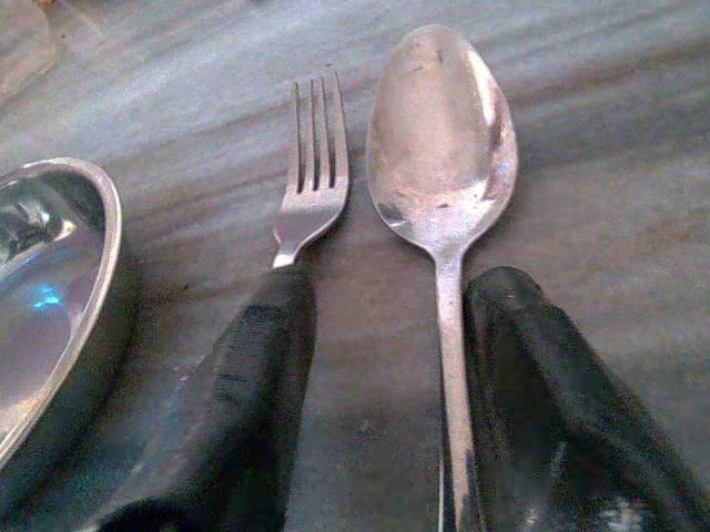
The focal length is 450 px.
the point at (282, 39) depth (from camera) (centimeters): 20.1
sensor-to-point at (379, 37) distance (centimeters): 17.3
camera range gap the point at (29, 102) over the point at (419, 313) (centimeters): 17.5
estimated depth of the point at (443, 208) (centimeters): 11.2
